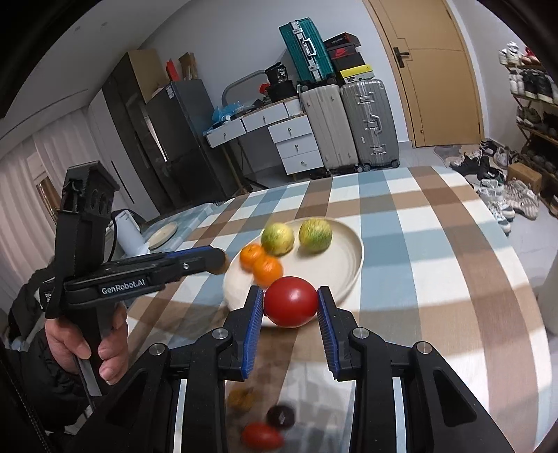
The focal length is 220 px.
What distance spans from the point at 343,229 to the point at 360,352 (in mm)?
270

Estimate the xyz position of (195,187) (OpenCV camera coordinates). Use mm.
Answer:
(-1229, -703, 2567)

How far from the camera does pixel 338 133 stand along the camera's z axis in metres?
1.746

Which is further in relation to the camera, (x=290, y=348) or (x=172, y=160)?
(x=172, y=160)

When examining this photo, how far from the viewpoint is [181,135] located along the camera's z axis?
6.850ft

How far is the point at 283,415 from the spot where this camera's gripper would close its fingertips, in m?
0.116

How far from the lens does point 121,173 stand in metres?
2.700

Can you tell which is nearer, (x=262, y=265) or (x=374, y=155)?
(x=262, y=265)

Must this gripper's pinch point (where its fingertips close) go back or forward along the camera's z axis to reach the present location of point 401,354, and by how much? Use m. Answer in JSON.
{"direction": "back", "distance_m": 0.064}

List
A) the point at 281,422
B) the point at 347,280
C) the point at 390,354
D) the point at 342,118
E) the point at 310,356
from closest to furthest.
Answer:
the point at 390,354
the point at 281,422
the point at 310,356
the point at 347,280
the point at 342,118

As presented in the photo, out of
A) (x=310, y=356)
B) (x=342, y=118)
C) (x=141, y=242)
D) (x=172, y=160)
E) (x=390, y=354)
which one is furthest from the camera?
(x=172, y=160)

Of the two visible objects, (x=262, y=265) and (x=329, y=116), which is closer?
(x=262, y=265)

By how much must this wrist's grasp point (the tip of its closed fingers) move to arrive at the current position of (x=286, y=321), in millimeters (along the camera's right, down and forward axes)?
(-2, 8, -16)

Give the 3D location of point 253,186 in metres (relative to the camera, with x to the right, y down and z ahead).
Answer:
(-0.449, -0.687, 2.618)

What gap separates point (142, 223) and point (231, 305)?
6.804 ft

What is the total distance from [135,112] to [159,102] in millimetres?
644

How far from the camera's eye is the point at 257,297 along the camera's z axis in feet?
0.343

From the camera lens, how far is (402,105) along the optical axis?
2008 mm

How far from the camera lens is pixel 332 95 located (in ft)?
5.022

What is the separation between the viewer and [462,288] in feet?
0.612

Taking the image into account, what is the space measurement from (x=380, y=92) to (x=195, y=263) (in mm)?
2009

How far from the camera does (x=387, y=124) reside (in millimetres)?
1574

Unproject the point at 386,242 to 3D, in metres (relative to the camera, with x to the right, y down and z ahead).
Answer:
(0.148, 0.001, 0.300)

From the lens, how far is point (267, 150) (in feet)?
8.452

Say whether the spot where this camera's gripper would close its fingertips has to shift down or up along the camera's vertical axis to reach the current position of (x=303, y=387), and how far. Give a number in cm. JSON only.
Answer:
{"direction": "down", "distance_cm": 10.8}

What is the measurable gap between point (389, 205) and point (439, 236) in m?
0.129

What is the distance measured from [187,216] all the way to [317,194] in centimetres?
86.4
